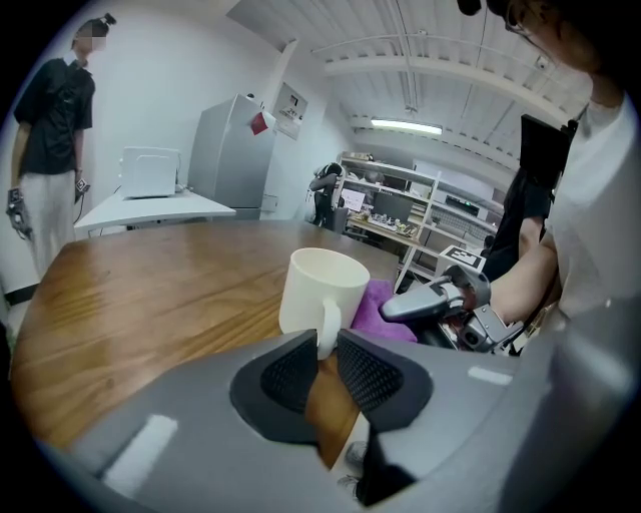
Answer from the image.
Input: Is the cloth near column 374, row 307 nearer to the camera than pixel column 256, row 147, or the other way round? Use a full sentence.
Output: In this photo, of pixel column 256, row 147 and the cloth near column 374, row 307, the one closer to the camera is the cloth near column 374, row 307.
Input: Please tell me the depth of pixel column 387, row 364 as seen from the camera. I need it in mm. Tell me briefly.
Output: The camera is separated from pixel column 387, row 364 by 68mm.
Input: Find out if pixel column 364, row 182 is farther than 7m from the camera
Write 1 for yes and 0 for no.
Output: 0
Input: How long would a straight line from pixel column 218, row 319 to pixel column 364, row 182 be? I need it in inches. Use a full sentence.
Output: As the crow flies, pixel column 218, row 319 to pixel column 364, row 182 is 143.6in.
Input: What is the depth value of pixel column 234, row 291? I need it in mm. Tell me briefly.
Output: The depth of pixel column 234, row 291 is 221mm.
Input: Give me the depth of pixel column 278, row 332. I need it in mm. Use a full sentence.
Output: The z-distance from the camera to pixel column 278, row 332 is 179mm.
